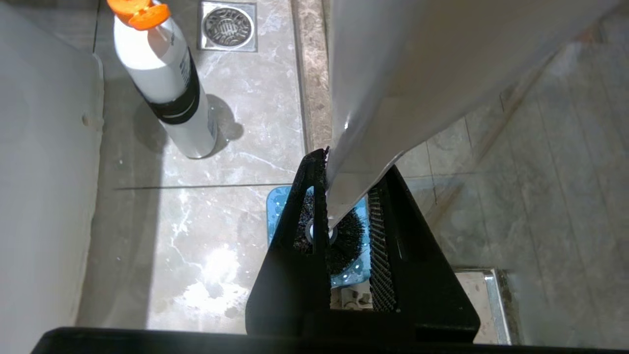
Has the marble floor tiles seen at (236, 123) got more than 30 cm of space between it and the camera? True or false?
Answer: True.
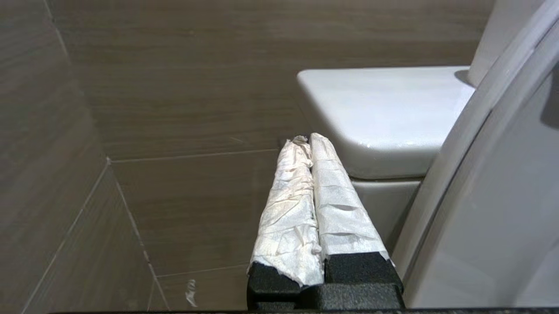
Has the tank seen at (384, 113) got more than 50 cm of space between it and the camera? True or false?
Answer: False.
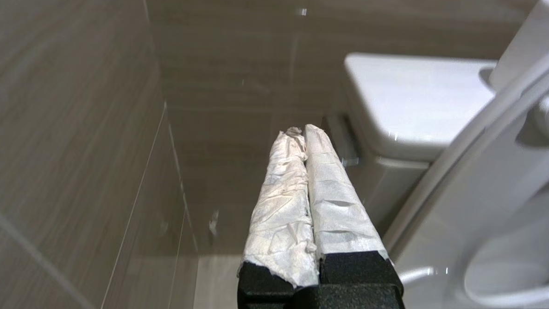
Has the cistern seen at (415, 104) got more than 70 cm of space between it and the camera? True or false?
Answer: False.
